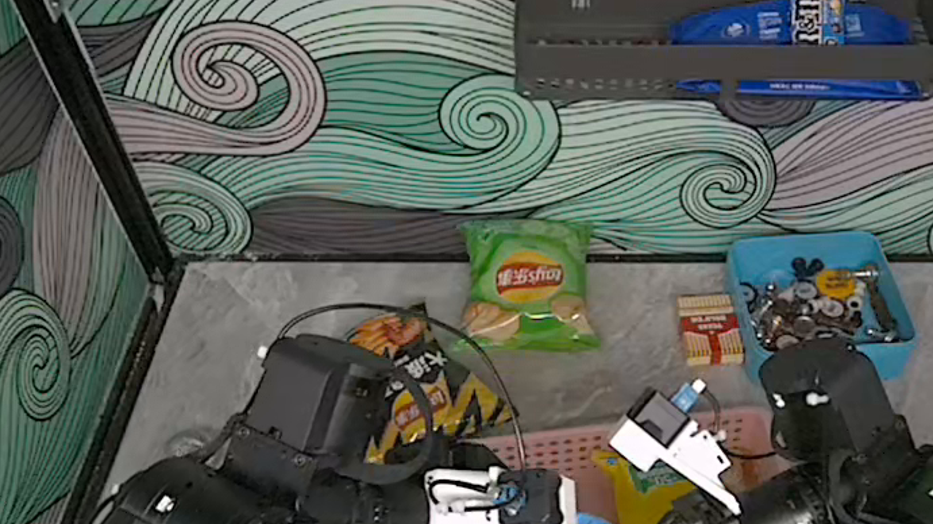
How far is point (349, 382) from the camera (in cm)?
52.4
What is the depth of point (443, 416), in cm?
101.8
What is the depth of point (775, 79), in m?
0.910
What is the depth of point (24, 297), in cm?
99.2
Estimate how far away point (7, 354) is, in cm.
95.9
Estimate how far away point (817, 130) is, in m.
1.140
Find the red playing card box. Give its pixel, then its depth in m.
(712, 336), 1.135 m
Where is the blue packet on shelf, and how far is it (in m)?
(748, 22), 0.949 m
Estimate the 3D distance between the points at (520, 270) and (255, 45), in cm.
37.4
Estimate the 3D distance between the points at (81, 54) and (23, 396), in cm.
36.7
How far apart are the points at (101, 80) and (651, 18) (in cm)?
60.5
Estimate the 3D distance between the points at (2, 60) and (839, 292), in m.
0.937
